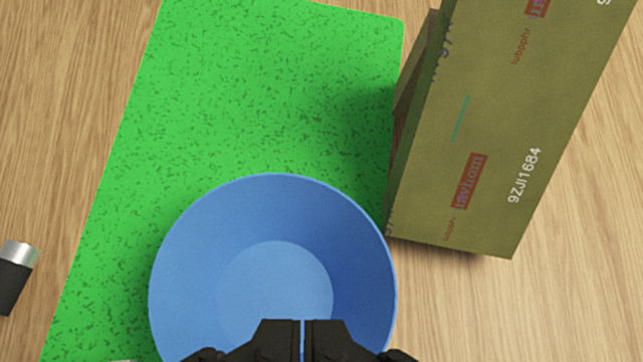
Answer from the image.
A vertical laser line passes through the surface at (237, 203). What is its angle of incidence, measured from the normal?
55°.
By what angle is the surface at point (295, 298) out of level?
0°.
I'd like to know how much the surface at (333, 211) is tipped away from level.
56°.
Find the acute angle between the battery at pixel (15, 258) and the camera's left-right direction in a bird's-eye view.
74°.
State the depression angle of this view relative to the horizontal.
69°.
